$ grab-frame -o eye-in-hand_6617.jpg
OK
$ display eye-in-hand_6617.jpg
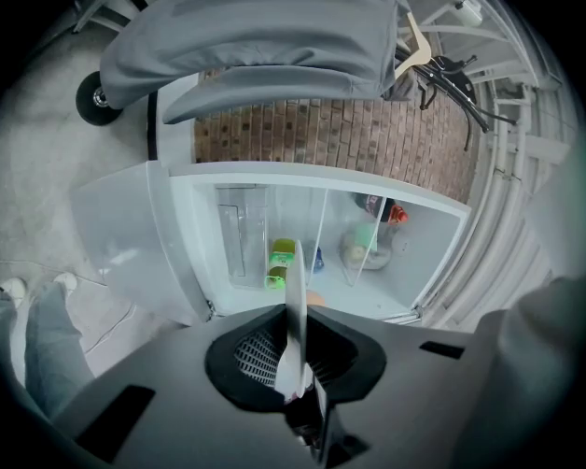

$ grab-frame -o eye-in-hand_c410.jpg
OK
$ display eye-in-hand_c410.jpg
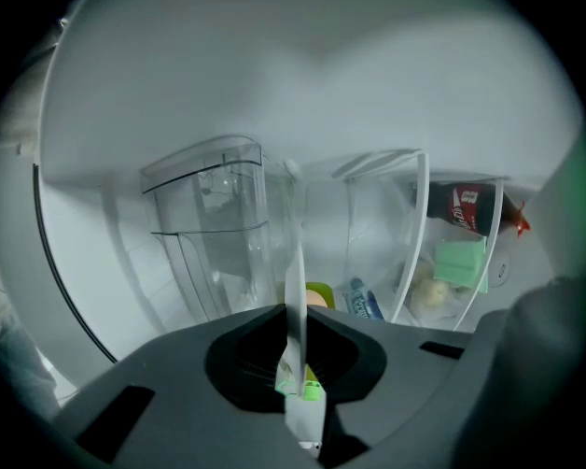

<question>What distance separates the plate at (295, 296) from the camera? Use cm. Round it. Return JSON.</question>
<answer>{"estimate_cm": 9}</answer>
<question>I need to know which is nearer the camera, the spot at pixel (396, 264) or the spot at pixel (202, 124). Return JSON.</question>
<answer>{"estimate": "spot at pixel (202, 124)"}</answer>
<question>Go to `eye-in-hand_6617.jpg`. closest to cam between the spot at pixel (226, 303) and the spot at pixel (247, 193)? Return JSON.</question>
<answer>{"estimate": "spot at pixel (247, 193)"}</answer>
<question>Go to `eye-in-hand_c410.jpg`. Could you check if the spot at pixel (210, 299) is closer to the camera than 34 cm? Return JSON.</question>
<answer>{"estimate": true}</answer>
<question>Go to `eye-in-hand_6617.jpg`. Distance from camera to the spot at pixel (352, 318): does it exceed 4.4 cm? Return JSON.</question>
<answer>{"estimate": true}</answer>
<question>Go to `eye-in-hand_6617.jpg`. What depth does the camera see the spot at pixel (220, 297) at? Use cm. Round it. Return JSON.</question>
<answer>{"estimate_cm": 42}</answer>
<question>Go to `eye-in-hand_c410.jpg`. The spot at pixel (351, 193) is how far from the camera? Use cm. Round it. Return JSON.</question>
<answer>{"estimate_cm": 38}</answer>
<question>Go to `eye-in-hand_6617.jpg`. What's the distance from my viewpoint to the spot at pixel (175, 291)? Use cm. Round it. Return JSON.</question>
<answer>{"estimate_cm": 29}</answer>
